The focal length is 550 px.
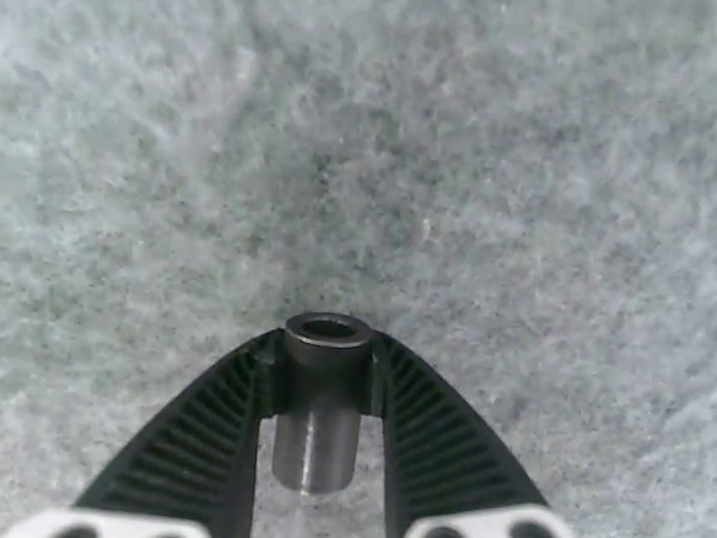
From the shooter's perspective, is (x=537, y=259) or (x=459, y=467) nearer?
(x=459, y=467)

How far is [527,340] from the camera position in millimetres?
128

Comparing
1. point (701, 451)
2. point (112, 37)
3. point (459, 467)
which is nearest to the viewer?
point (459, 467)

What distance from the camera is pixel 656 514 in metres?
0.142

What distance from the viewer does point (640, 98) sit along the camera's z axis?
11.1cm

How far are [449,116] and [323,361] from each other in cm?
5.6

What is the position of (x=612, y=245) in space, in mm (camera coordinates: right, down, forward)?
(55, -5, 121)

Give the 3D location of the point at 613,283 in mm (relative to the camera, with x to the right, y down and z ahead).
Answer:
(57, 3, 123)

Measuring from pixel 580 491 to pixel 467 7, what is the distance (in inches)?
4.60

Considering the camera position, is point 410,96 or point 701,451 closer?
point 410,96

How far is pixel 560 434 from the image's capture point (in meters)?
0.135

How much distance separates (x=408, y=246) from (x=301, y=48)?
0.151 ft

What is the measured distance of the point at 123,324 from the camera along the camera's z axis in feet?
0.417

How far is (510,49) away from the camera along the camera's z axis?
10.8 cm

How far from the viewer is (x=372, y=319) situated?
0.414ft

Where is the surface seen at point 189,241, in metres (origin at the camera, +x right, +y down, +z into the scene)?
(-0.037, -0.006, 0.121)

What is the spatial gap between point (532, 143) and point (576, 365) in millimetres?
53

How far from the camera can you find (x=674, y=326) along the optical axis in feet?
0.414

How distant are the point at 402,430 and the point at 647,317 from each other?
0.067 metres

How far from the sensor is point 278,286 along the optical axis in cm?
12.4

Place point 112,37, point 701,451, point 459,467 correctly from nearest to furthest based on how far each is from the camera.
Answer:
point 459,467, point 112,37, point 701,451

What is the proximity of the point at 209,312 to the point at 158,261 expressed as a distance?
1.6 cm
